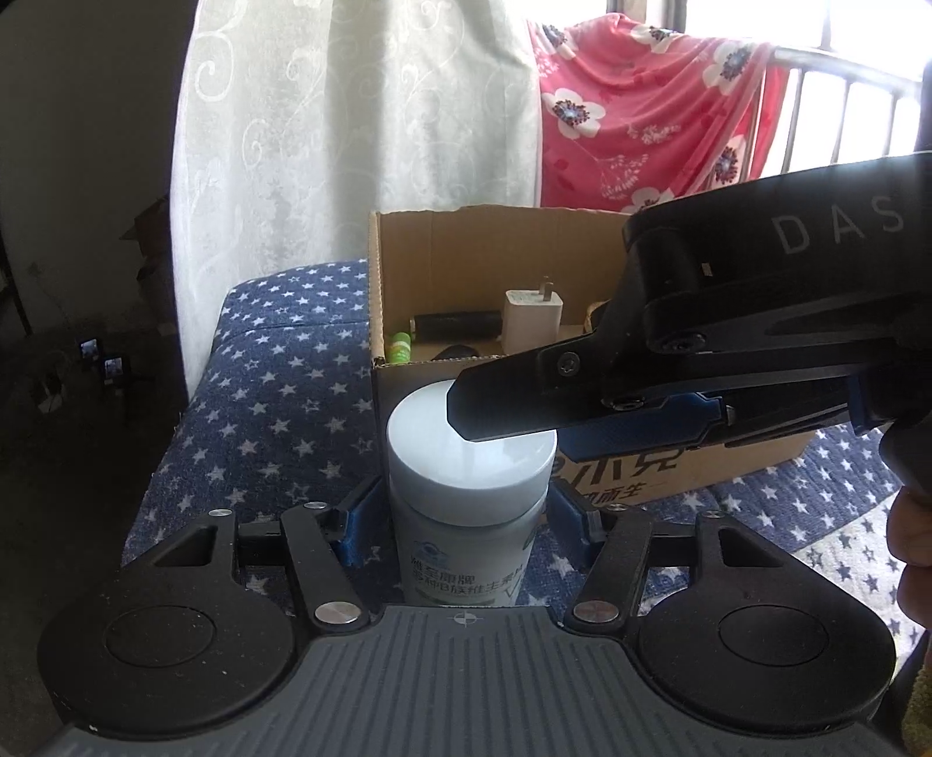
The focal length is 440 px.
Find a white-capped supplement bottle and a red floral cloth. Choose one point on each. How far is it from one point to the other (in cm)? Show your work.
White-capped supplement bottle: pixel (467, 503), depth ≈ 10.1 cm
Red floral cloth: pixel (645, 109), depth ≈ 107.1 cm
Difference across the image ≈ 103.7 cm
Depth difference = 107.1 - 10.1 = 97.0 cm
Total distance = √(difference across the image² + depth difference²) = √(103.7² + 97.0²) = 142.0 cm
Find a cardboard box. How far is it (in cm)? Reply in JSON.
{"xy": [451, 261], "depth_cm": 36.6}
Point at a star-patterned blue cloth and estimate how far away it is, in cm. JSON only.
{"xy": [276, 430], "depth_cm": 32.6}
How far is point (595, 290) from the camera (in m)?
0.405
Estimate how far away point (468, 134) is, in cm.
96.8
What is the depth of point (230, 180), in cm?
41.9
